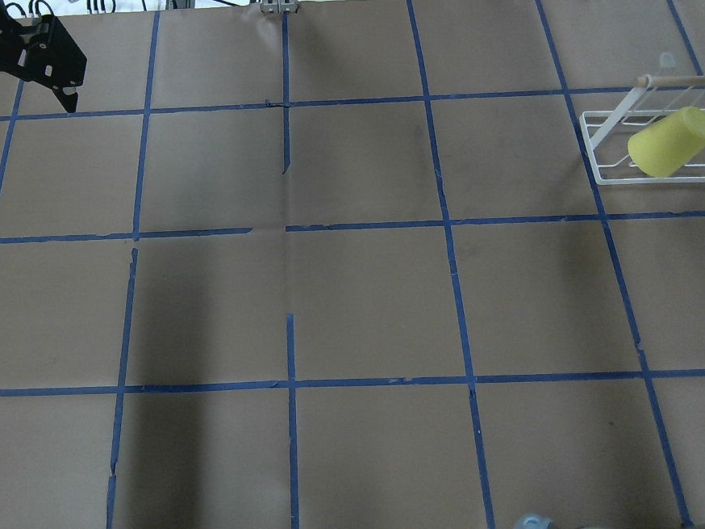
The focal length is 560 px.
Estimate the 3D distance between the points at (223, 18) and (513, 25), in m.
0.536
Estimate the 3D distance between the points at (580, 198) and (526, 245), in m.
0.122
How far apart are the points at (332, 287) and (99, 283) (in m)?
0.357
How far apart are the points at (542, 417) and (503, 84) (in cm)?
55.1
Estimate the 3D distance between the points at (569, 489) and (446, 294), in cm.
28.9
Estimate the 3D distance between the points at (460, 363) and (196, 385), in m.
0.371
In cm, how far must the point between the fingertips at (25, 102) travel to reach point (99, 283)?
38.7
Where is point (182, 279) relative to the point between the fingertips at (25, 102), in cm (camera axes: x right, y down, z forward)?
9.6, 19.3, 32.5
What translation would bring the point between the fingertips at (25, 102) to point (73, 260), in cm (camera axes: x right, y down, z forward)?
-7.8, 16.4, 34.7
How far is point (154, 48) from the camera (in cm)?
104.8
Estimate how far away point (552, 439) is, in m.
0.739
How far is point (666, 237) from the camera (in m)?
0.840
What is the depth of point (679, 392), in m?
0.752
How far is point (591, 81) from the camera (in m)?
0.961
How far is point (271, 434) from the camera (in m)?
0.761
